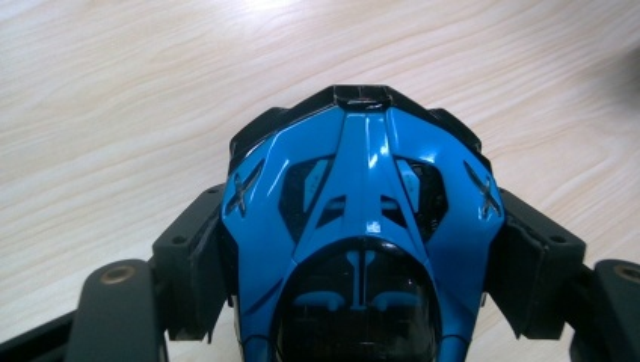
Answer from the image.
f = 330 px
For this image, determine the depth of the glossy blue-and-black plastic toy car at pixel (363, 249). I need it in metres. A rough figure will do.
~0.07 m
Report the depth value at pixel (391, 21). I need it in metres. A rough figure will do.
~0.24 m
Pixel (50, 222): less than 0.081 m from camera? Answer yes or no.
no
Tell me the distance from the viewpoint to pixel (497, 254). I need it in metres. A rough figure will do.
~0.08 m
Estimate the true distance between pixel (391, 21) and the glossy blue-and-black plastic toy car at pixel (363, 249). I need it in metres. A rough figure will do.
~0.22 m
